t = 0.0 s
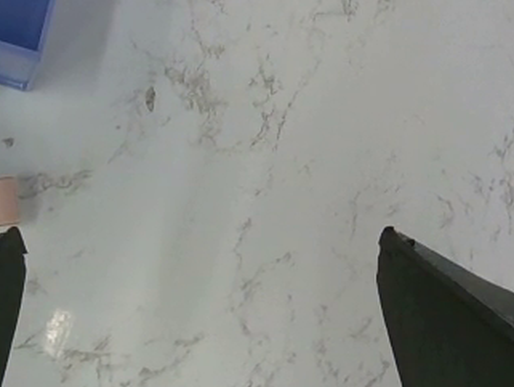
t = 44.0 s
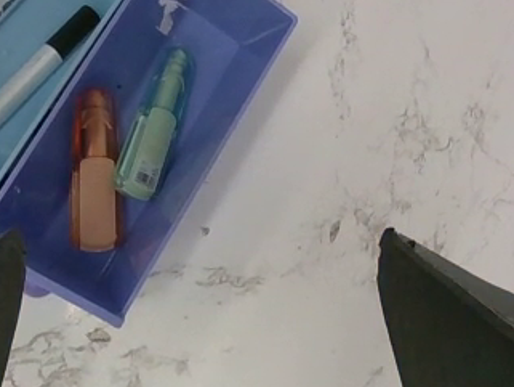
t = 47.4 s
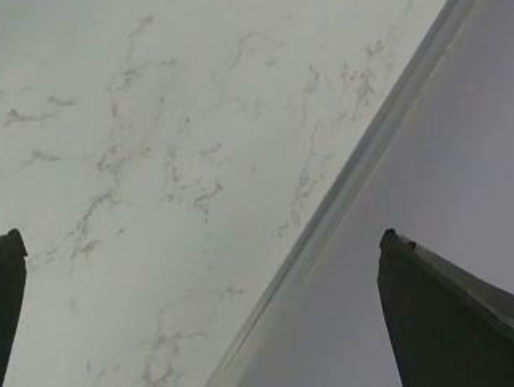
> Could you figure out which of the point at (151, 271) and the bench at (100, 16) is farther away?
Farther: the point at (151, 271)
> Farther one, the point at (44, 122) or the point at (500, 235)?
The point at (500, 235) is the farther one.
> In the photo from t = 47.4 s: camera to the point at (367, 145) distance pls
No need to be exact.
The depth is 0.53 meters.
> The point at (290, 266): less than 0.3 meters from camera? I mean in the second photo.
no
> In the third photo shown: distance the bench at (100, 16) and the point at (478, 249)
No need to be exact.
Straight line: 0.31 meters.
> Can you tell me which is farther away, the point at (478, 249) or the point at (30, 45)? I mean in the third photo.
The point at (478, 249), I'd say.
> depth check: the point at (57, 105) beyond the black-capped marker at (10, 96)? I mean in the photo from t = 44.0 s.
no
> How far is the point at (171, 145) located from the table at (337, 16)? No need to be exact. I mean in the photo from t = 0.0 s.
I'd say 0.14 meters.
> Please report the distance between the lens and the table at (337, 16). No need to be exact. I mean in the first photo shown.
About 0.39 meters.
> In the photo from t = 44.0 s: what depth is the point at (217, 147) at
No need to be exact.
Approximately 0.29 meters.
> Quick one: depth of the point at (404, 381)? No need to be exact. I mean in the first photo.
It's about 0.14 meters away.
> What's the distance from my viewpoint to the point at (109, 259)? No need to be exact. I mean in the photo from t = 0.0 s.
0.34 meters from the camera.
